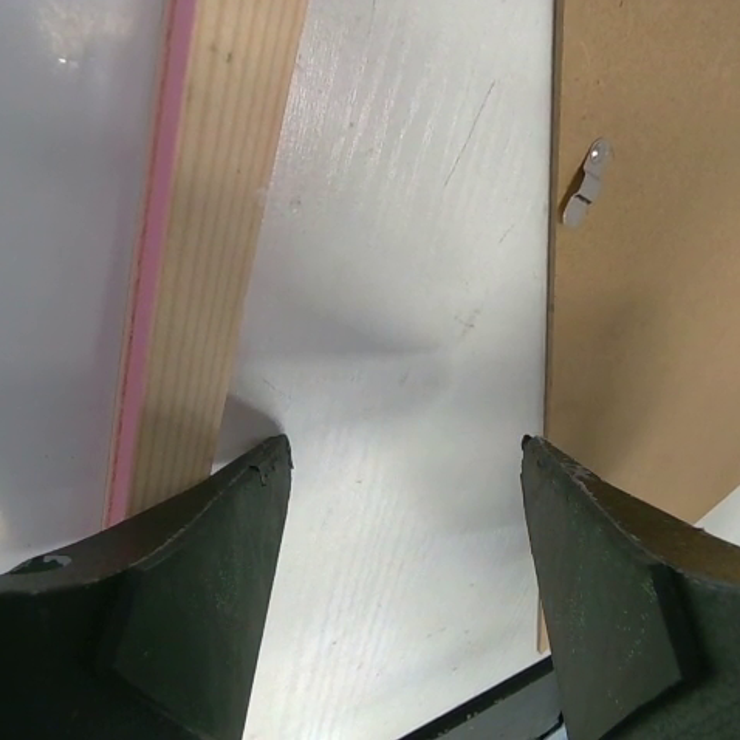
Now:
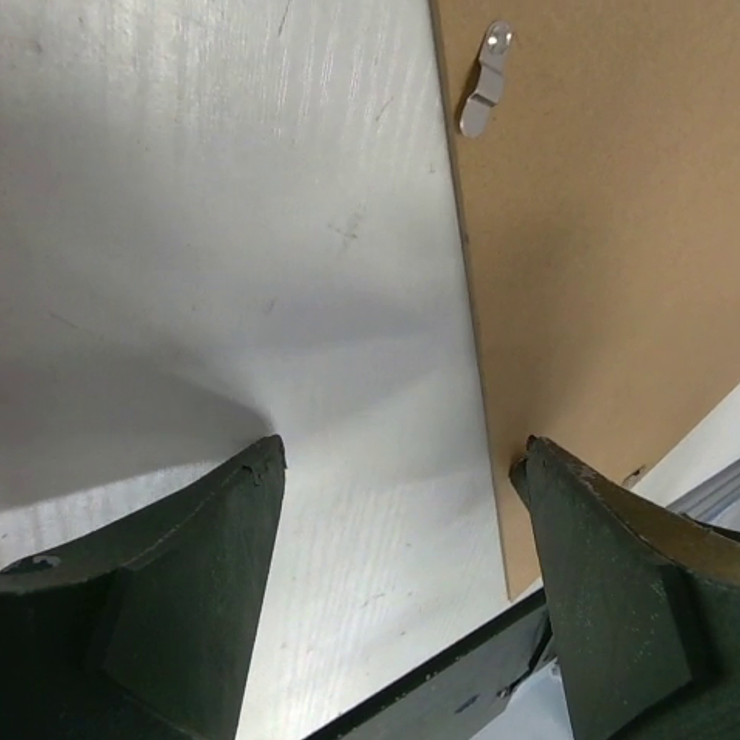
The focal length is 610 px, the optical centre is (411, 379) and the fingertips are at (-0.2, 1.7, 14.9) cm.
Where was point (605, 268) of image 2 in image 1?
[658, 340]
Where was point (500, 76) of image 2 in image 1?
[598, 181]
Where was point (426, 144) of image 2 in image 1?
[532, 257]
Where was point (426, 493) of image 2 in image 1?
[491, 538]
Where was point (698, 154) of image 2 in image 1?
out of view
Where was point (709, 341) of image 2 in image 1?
out of view
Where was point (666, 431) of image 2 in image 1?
[702, 497]
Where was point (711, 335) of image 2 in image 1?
out of view
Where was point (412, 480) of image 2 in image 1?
[481, 528]
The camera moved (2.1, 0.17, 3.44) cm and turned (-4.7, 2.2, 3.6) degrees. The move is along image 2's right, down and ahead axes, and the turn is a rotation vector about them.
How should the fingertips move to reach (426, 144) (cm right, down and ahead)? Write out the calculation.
In image 1: (532, 257)
Lens distortion: small
Corrected for the turn = (532, 257) rotated by (4.7, -2.2, -3.6) degrees = (500, 198)
Disparity in x = 500 - 426 = 74 px
Pixels from centre = 500 - 411 = 89 px
Depth = (focal length * move right - pixels from centre * move ahead) / disparity = (610 * 2.1 - 89 * 3.44) / 74 = (1281 - 306.16) / 74 = 974.84 / 74 = 13.2 cm
Right of the camera = (x - centre x) * depth / focal length = (426 - 411) * 13.2 / 610 = 0.3 cm
Down from the camera = (y - centre y) * depth / focal length = (144 - 379) * 13.2 / 610 = -5.1 cm
From the fingertips = (right, down, depth) - fingertips = (0.3, -5.1, 13.2) - (-0.2, 1.7, 14.9) = (0.5, -6.8, -1.7) cm
Would the fingertips close on that exact spot? no
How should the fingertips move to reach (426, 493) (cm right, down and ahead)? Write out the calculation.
In image 1: (491, 538)
Lens distortion: small
Corrected for the turn = (491, 538) rotated by (4.7, -2.2, -3.6) degrees = (474, 481)
Disparity in x = 474 - 426 = 48 px
Pixels from centre = 474 - 411 = 63 px
Depth = (focal length * move right - pixels from centre * move ahead) / disparity = (610 * 2.1 - 63 * 3.44) / 48 = (1281 - 216.72) / 48 = 1064.28 / 48 = 22.2 cm
Right of the camera = (x - centre x) * depth / focal length = (426 - 411) * 22.2 / 610 = 0.5 cm
Down from the camera = (y - centre y) * depth / focal length = (493 - 379) * 22.2 / 610 = 4.1 cm
From the fingertips = (right, down, depth) - fingertips = (0.5, 4.1, 22.2) - (-0.2, 1.7, 14.9) = (0.7, 2.4, 7.3) cm
Would the fingertips close on that exact spot? no
